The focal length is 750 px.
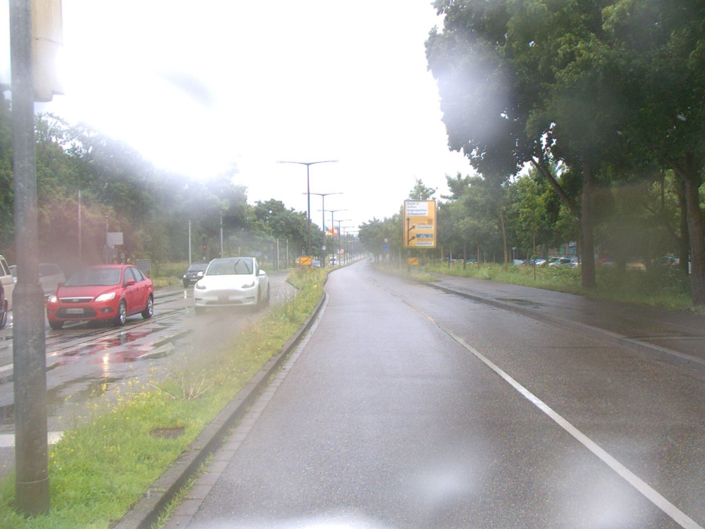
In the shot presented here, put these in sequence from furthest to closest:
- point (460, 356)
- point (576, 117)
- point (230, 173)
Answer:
point (230, 173)
point (576, 117)
point (460, 356)

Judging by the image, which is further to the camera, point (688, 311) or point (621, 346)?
point (688, 311)

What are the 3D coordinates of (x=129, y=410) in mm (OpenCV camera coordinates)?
(-1765, 1105, 6036)

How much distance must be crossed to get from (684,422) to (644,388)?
2025mm

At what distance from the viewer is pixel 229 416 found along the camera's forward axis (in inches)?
269

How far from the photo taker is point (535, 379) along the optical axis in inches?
383

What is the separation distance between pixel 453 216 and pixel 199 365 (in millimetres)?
52022

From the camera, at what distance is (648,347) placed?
12994mm

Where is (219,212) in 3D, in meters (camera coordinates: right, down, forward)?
(-11.70, -4.32, 66.25)

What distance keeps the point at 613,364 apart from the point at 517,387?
8.99 ft

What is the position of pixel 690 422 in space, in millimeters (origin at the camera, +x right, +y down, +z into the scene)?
(3304, 1473, 7223)

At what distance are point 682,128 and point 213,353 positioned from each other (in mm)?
14583

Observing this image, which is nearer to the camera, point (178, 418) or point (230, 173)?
point (178, 418)

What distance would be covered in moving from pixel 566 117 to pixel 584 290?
944 cm

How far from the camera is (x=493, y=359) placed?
38.2ft

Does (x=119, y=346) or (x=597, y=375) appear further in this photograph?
(x=597, y=375)

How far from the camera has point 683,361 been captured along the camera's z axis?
11.7 metres

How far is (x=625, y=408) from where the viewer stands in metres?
8.01

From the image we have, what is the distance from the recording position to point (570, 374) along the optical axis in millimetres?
10320

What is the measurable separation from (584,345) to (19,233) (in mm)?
55052

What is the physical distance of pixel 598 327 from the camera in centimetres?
1605

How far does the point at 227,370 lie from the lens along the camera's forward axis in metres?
8.98

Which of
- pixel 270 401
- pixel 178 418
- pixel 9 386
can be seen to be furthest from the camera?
pixel 270 401
